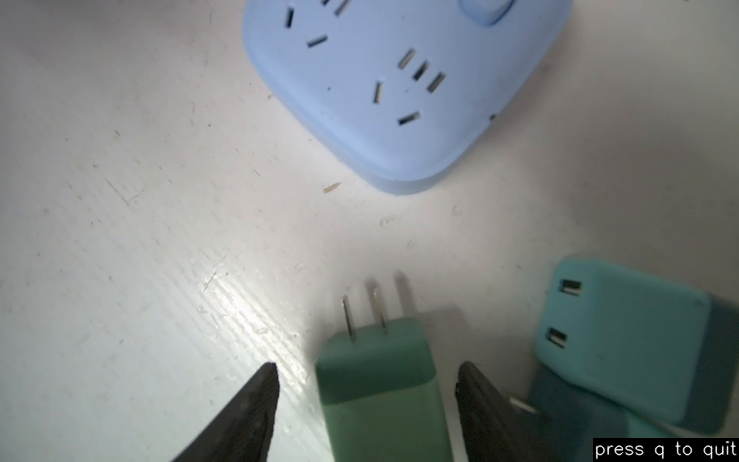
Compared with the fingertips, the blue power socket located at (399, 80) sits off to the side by 12 millimetres right.
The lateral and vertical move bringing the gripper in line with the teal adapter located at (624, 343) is 82 millimetres right and 20 millimetres up.
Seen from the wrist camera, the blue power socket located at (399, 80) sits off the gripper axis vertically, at 89 millimetres up.
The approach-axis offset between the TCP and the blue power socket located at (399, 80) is 38 millimetres.
